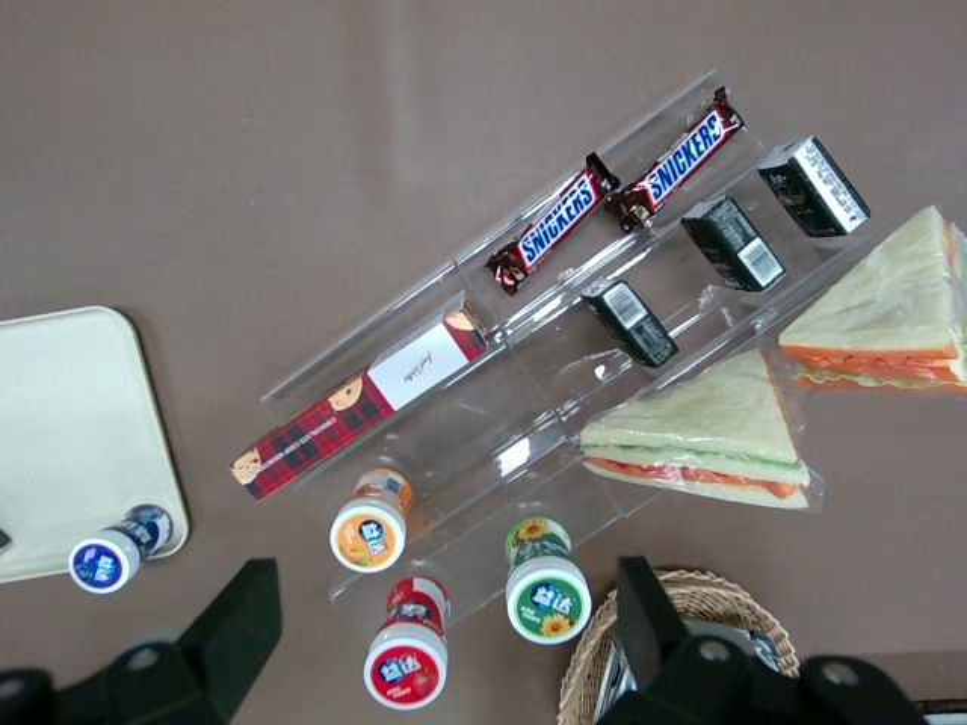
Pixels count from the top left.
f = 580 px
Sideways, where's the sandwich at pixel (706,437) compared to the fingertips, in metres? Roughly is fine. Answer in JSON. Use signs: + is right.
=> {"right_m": 0.14}
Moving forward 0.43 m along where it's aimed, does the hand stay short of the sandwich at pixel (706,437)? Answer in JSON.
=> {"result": false}
